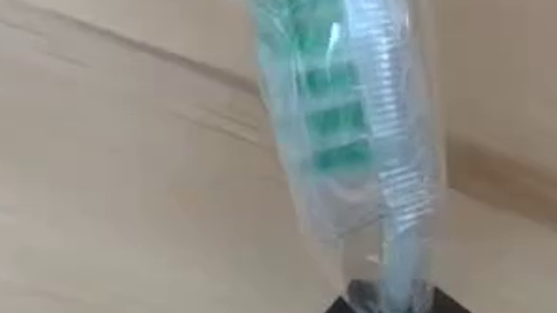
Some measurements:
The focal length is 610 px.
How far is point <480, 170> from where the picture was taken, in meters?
It's roughly 0.124 m from the lens.
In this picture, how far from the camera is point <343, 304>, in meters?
Around 0.091 m.
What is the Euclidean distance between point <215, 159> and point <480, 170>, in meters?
0.057 m
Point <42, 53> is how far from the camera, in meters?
Somewhere near 0.138 m.
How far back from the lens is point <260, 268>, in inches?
5.4 in, roughly.
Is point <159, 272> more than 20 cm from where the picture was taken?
nope
